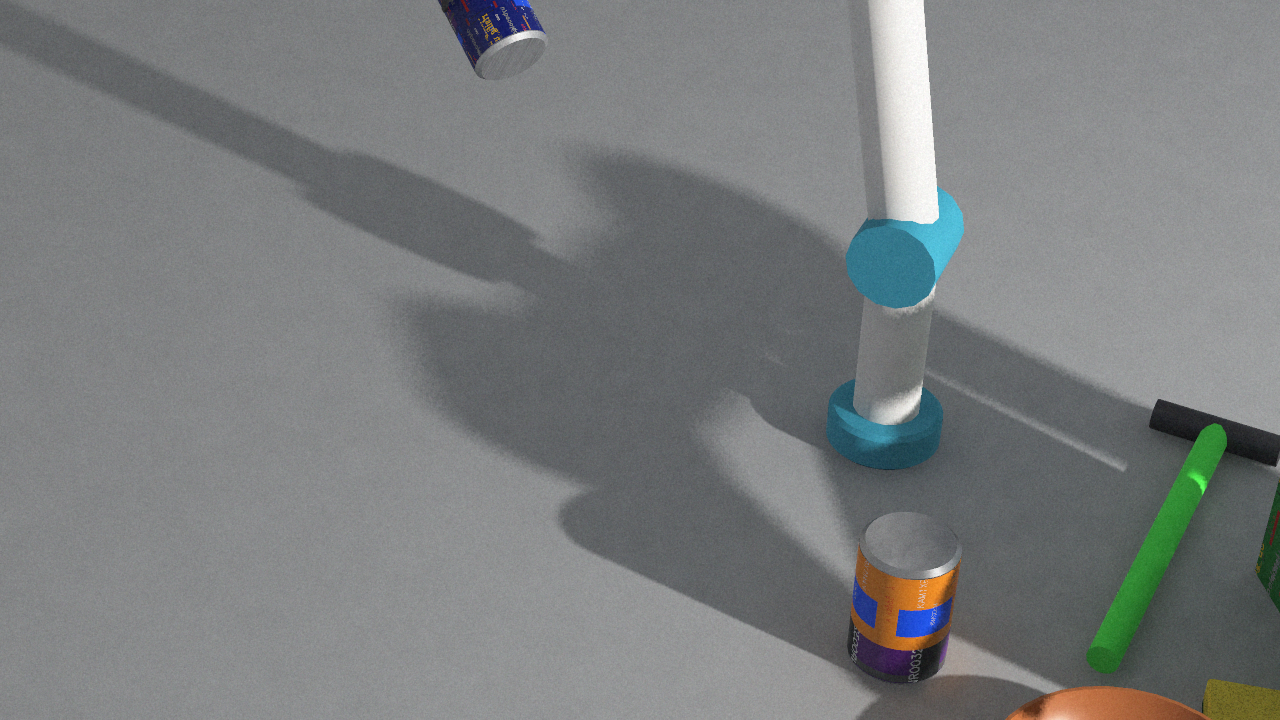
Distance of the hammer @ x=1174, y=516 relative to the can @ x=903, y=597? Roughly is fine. Roughly 31 cm.
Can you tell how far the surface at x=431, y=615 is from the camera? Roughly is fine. Roughly 151 cm.
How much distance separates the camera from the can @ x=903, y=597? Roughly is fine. Roughly 140 cm.
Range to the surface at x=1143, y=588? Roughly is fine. Roughly 152 cm.
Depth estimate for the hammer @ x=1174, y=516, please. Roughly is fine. Roughly 159 cm.
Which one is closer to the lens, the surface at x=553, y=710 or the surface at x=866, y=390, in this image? The surface at x=553, y=710.
